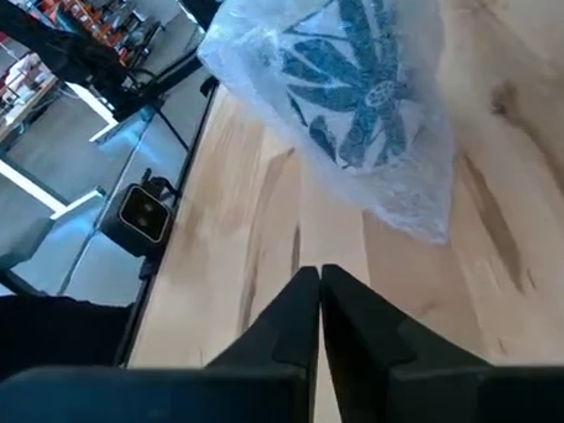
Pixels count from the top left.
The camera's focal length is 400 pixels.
Question: Tell me the distance from the viewpoint to the surface at (481, 377). (in metres)
Answer: approximately 0.036 m

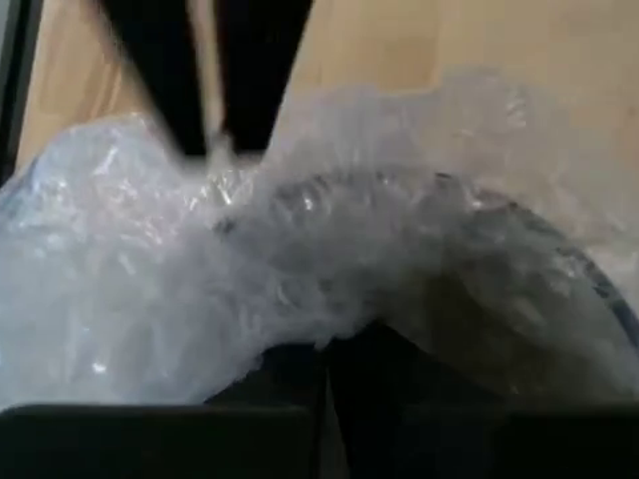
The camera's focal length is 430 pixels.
Question: Tell me the distance from the viewpoint to the surface at (557, 21). (in metres)
Answer: approximately 0.150 m

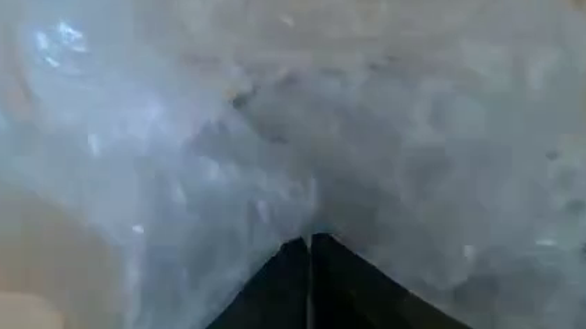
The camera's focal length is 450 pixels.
Question: Tell me the distance from the viewpoint to the surface at (81, 317). (in metres)
Answer: approximately 0.158 m

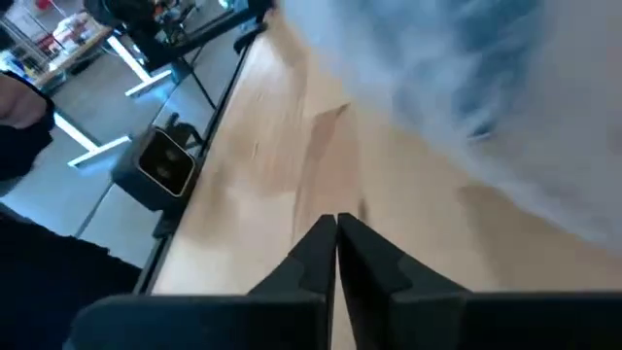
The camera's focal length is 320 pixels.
Question: Tell me the distance from the viewpoint to the surface at (558, 279). (in metres)
Answer: approximately 0.104 m

